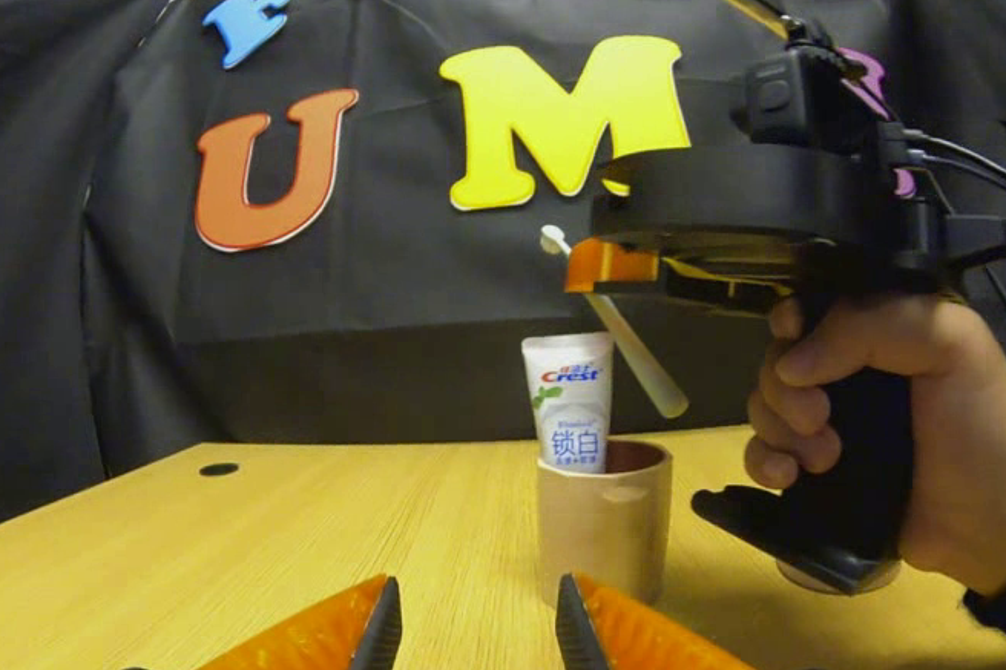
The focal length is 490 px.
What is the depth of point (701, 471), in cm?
42.0
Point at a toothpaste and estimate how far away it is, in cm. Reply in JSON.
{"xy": [566, 361], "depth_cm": 22.8}
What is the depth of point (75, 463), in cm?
59.2
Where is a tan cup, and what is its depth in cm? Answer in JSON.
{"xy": [600, 511], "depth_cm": 22.4}
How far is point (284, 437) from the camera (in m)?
0.623
